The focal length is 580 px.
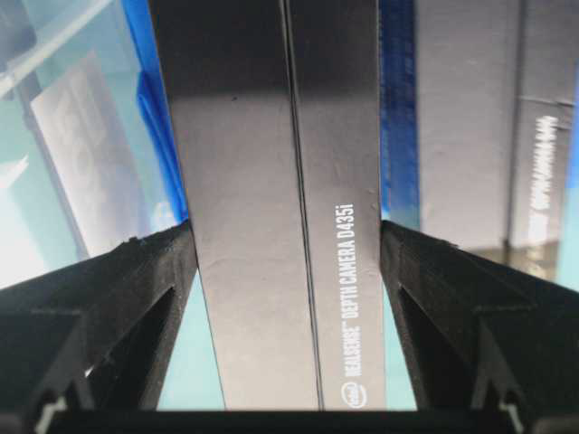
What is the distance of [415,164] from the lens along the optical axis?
209 mm

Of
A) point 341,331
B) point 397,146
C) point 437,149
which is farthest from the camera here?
point 397,146

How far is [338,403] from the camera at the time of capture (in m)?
0.17

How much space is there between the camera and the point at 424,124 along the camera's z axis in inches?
7.81

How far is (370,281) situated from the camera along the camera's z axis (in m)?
0.16

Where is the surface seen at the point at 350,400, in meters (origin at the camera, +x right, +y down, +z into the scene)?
(0.021, 0.056, 0.173)

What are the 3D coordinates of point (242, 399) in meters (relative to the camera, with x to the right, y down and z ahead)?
(-0.011, 0.056, 0.173)

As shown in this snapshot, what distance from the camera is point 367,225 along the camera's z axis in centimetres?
14.9

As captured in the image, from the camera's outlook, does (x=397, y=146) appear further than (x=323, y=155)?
Yes

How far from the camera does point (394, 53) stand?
211mm

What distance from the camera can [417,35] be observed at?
0.18 m

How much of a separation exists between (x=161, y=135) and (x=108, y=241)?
0.246 ft

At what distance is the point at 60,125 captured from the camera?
7.14 inches

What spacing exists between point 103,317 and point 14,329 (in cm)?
1.6

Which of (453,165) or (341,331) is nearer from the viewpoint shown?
(341,331)

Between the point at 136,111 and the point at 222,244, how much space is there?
119 millimetres

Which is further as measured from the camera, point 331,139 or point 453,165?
point 453,165

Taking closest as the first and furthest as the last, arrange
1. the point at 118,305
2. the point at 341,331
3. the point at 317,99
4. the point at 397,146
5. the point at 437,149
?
the point at 118,305 → the point at 317,99 → the point at 341,331 → the point at 437,149 → the point at 397,146

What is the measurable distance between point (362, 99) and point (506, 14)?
0.254 feet

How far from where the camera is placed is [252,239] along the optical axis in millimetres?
151

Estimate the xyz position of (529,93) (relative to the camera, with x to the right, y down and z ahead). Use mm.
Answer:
(84, -40, 194)

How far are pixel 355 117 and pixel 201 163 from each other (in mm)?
39

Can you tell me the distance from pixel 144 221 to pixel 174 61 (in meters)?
0.13
